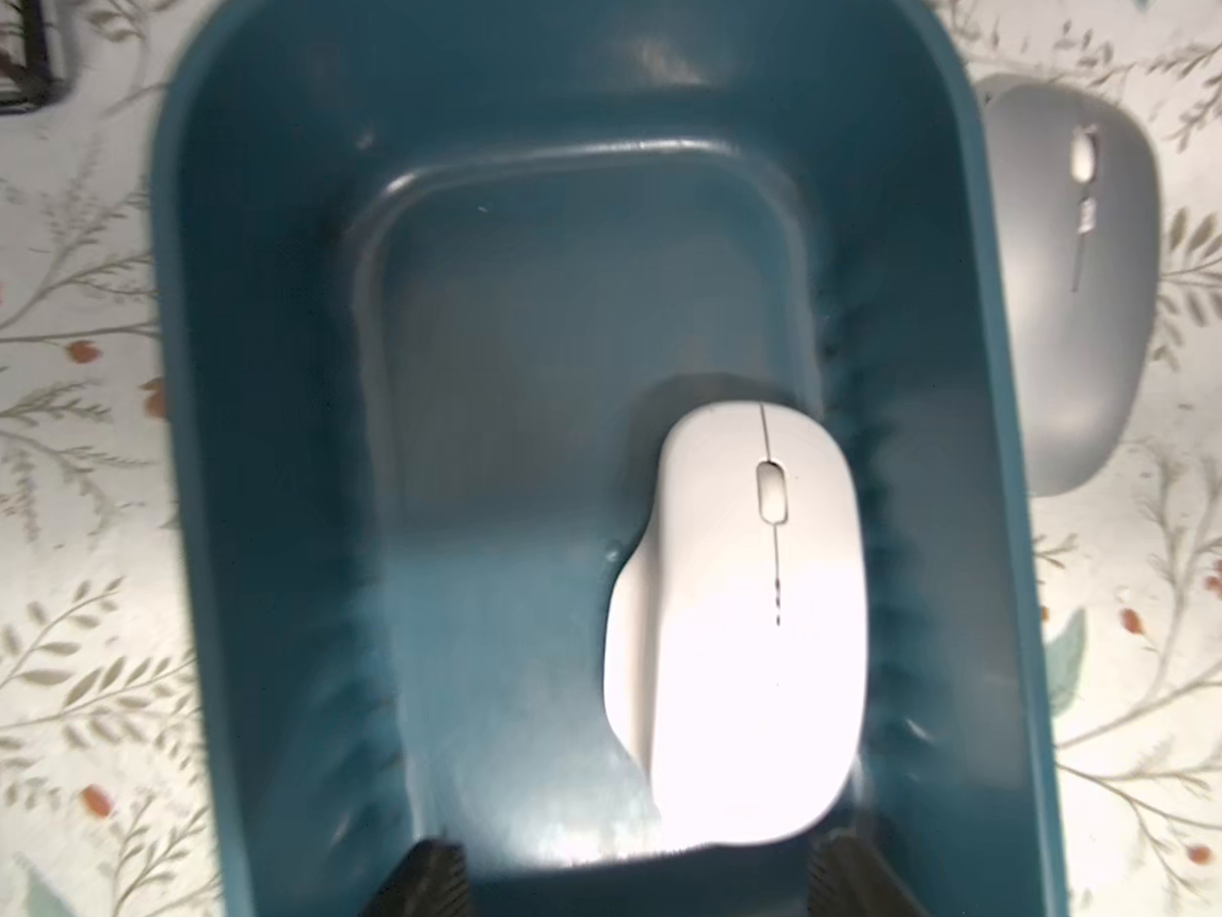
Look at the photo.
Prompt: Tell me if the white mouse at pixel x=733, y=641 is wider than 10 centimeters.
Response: No.

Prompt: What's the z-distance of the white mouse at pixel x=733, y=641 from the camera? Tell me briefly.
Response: 16.4 centimeters from the camera.

